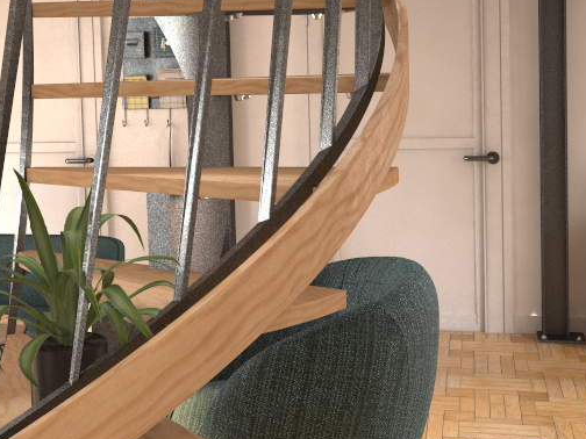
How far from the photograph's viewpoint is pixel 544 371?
5450 mm

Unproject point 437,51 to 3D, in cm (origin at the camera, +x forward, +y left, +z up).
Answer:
(601, -83, 97)

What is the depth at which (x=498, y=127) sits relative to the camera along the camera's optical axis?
600 cm

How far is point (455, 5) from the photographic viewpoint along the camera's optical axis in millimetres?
5948

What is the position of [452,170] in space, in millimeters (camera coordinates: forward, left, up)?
(6100, -922, 292)

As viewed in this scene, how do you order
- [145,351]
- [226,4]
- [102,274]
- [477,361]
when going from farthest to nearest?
1. [477,361]
2. [226,4]
3. [102,274]
4. [145,351]

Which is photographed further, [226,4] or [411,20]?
[411,20]

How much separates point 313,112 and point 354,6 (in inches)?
130

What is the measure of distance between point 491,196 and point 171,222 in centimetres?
386

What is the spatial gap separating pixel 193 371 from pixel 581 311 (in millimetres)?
4547

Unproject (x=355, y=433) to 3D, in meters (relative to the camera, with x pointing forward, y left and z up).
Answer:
(2.97, -0.17, -0.60)

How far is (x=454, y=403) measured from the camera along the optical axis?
4957 mm

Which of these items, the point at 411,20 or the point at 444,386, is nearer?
the point at 444,386

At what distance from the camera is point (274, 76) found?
2127mm

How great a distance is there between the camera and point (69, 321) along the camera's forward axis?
2.07 metres

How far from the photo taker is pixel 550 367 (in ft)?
18.1

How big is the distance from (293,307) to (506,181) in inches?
162

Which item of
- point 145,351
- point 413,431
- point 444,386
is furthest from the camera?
point 444,386

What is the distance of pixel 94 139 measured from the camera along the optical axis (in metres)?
6.42

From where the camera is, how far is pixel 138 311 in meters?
2.03

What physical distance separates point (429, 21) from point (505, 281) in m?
1.56

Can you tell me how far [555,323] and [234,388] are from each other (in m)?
3.50

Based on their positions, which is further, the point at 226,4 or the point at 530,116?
the point at 530,116
